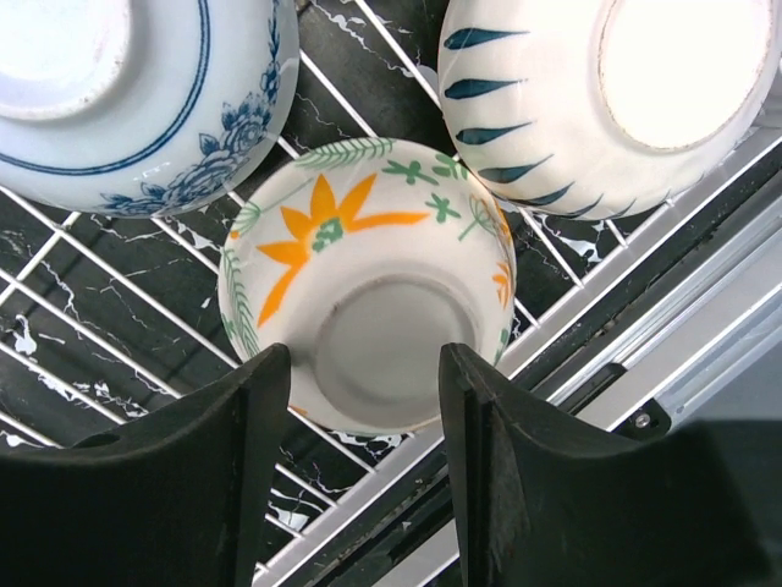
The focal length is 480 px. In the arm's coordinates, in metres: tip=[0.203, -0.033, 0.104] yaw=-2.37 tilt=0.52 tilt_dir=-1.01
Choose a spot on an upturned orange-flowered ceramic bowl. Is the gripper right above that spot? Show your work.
Upturned orange-flowered ceramic bowl: pixel (367, 243)
Spot straight below the gripper: (365, 352)
Error right in the image ≈ 0.001 m
Error up in the image ≈ 0.034 m
Image right, in the arm's axes = (cos(yaw), sin(yaw)) = (cos(-2.37), sin(-2.37)) = (-0.717, -0.697)
Image up, in the arm's axes = (-sin(yaw), cos(yaw)) = (0.697, -0.717)
Move = error right · image right + error up · image up = 0.001 · (-0.717, -0.697) + 0.034 · (0.697, -0.717) = (0.023, -0.025) m
Target = tip + move = (0.203, -0.033) + (0.023, -0.025) = (0.226, -0.058) m
Length of the move = √(0.023² + (-0.025)²) = 0.034 m
Lined up (within 0.02 m)? 0.034 ≥ 0.02, so no
